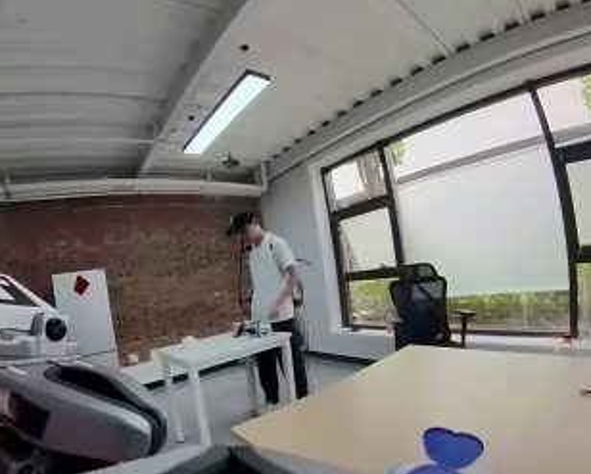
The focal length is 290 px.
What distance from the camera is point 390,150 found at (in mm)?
3738

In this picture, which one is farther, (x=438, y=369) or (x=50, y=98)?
(x=50, y=98)

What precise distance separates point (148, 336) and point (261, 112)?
3079 millimetres

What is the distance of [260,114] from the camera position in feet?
10.560

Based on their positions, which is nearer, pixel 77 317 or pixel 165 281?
pixel 77 317

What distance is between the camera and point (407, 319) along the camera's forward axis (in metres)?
2.678

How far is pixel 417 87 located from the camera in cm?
287.4

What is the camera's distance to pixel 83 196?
302.8 cm

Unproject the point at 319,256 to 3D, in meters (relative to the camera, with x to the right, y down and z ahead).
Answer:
(0.341, 0.264, 4.156)

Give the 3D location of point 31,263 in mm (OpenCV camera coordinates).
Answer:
(-3069, 162, 2557)

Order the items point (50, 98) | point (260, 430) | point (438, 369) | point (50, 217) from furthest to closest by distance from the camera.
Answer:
point (50, 217) > point (50, 98) > point (438, 369) > point (260, 430)

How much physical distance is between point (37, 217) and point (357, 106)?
4.028 m

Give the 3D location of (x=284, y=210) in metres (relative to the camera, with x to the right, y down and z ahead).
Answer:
(-0.158, -0.422, 4.621)

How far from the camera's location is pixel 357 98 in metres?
3.266

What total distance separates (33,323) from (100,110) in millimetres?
2993

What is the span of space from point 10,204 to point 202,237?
2.626m

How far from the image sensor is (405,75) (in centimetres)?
291.8

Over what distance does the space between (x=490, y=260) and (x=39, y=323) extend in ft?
11.689

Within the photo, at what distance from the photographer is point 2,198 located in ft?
7.511

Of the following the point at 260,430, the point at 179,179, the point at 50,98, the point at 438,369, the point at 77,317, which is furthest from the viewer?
the point at 179,179

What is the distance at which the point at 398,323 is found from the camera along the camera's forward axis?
237.5 cm

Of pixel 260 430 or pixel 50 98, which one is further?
pixel 50 98

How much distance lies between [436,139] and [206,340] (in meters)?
3.242
